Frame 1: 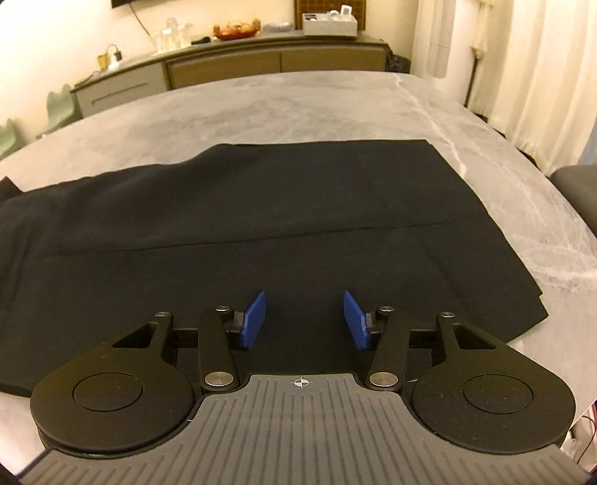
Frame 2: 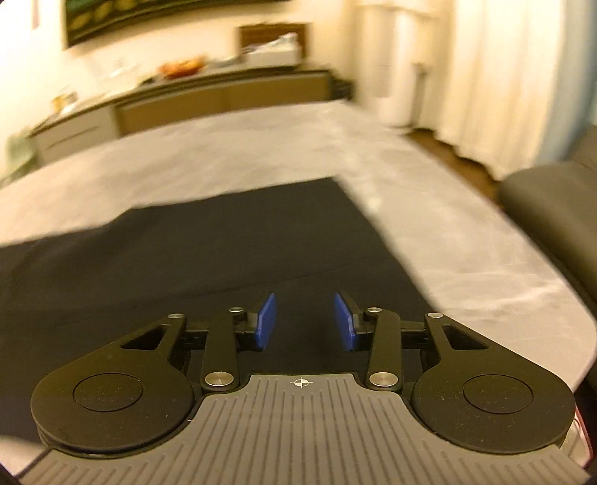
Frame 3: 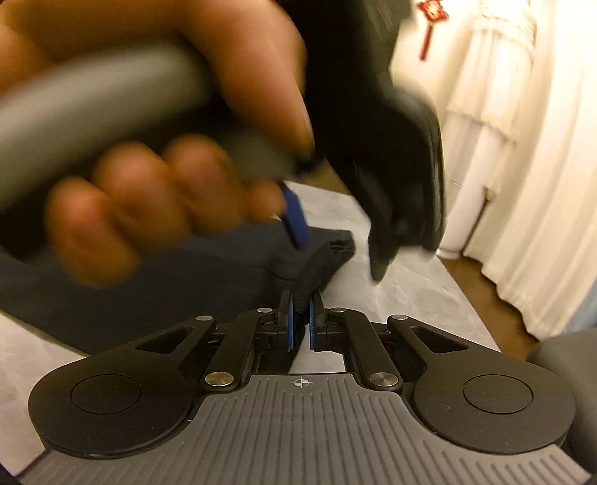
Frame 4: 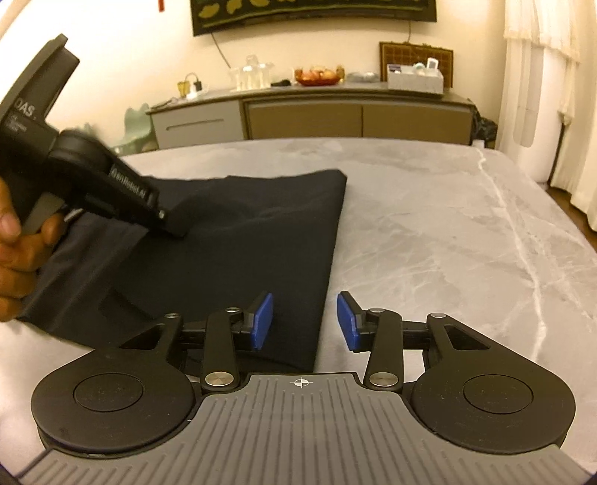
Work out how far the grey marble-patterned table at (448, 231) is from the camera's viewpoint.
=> The depth is 9.7 inches.
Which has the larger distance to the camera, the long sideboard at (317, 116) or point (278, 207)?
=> The long sideboard at (317, 116) lies farther out.
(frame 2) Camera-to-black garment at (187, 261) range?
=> 8.7 inches, roughly.
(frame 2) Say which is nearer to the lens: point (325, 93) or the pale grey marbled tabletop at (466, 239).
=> It's the pale grey marbled tabletop at (466, 239).
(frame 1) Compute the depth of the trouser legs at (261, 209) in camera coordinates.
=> I'd say 7.8 inches.
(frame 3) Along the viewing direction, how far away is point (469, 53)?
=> I'd estimate 43.1 inches.
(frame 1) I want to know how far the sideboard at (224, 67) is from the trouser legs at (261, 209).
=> The distance is about 52.2 inches.
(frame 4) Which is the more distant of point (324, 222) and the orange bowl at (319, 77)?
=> I think the orange bowl at (319, 77).
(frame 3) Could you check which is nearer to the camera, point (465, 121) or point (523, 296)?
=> Point (523, 296).
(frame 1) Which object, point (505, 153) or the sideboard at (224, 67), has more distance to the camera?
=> The sideboard at (224, 67).
